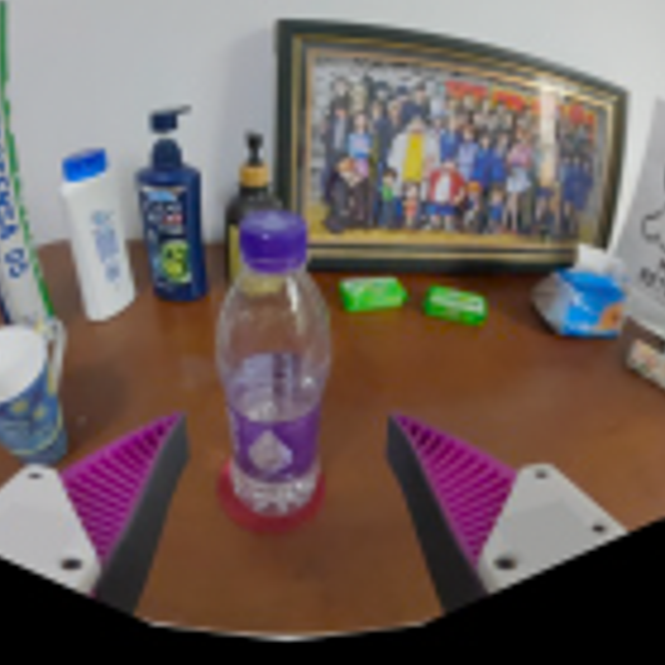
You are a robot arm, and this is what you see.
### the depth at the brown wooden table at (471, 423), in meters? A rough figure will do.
0.41 meters

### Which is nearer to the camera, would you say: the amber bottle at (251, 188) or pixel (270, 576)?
pixel (270, 576)

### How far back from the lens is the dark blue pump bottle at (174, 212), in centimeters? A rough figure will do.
43 centimeters

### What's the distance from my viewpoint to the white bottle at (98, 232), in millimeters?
408 millimeters

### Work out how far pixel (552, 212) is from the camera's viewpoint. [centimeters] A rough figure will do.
61 centimeters

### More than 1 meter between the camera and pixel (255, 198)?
no

